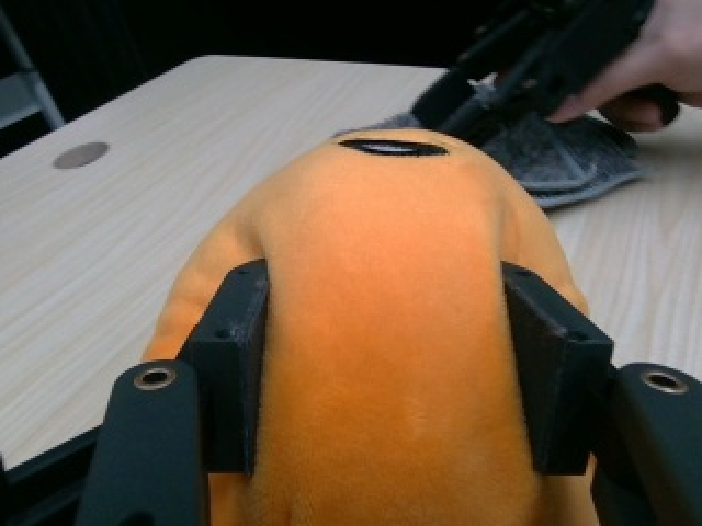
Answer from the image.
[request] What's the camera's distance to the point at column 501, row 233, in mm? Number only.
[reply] 105
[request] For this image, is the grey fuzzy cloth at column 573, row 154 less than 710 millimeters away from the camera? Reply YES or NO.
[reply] YES
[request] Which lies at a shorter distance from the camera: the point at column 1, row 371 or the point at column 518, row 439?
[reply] point at column 518, row 439
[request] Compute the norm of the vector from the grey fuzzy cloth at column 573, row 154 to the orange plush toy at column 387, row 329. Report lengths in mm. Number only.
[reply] 261
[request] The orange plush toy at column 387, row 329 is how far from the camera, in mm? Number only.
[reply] 82
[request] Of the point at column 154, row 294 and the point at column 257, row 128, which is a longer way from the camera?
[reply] point at column 257, row 128
